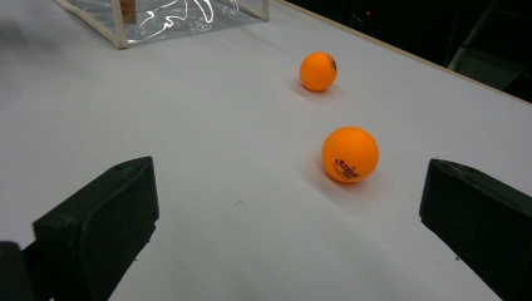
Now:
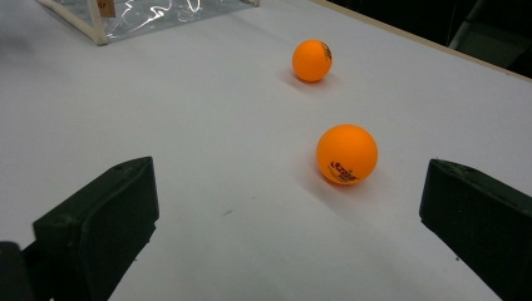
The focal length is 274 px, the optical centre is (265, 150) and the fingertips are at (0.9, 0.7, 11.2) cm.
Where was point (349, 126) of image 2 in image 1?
[353, 128]
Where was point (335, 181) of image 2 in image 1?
[338, 178]
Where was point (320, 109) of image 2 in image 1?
[325, 116]
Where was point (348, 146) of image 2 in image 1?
[351, 145]
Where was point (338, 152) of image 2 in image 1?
[343, 150]
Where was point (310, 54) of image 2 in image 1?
[317, 65]
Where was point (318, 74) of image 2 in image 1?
[323, 84]
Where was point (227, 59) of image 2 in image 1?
[238, 67]
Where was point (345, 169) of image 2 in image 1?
[349, 167]
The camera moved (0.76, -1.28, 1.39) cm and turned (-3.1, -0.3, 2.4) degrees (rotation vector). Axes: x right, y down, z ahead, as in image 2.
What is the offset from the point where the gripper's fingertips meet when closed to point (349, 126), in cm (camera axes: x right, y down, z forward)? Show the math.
Same point in image 1: (353, 128)
Lens distortion: small
Corrected for the turn = (353, 128) rotated by (3.1, 0.3, -2.4) degrees = (354, 109)
Shift in y = 109 - 126 = -17 px
Pixels from centre = 109 - 150 = -41 px
Depth = (focal length * move down - pixels from centre * move ahead) / shift = (274 * (-1.28) - (-41) * 1.39) / (-17) = (-350.72 - (-56.99)) / (-17) = -293.73 / (-17) = 17.3 cm
Right of the camera = (x - centre x) * depth / focal length = (349 - 265) * 17.3 / 274 = 5.3 cm
Down from the camera = (y - centre y) * depth / focal length = (126 - 150) * 17.3 / 274 = -1.5 cm
Offset = (right, down, depth) - fingertips = (5.3, -1.5, 17.3) - (0.9, 0.7, 11.2) = (4.4, -2.2, 6.1) cm
Would closing now pinch that exact spot? no
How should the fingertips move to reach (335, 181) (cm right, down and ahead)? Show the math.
Same point in image 1: (338, 178)
Lens distortion: small
Corrected for the turn = (338, 178) rotated by (3.1, 0.3, -2.4) degrees = (340, 160)
Shift in y = 160 - 181 = -21 px
Pixels from centre = 160 - 150 = 10 px
Depth = (focal length * move down - pixels from centre * move ahead) / shift = (274 * (-1.28) - 10 * 1.39) / (-21) = (-350.72 - 13.9) / (-21) = -364.62 / (-21) = 17.4 cm
Right of the camera = (x - centre x) * depth / focal length = (335 - 265) * 17.4 / 274 = 4.4 cm
Down from the camera = (y - centre y) * depth / focal length = (181 - 150) * 17.4 / 274 = 2.0 cm
Offset = (right, down, depth) - fingertips = (4.4, 2.0, 17.4) - (0.9, 0.7, 11.2) = (3.5, 1.3, 6.2) cm
Would closing now pinch that exact spot? no
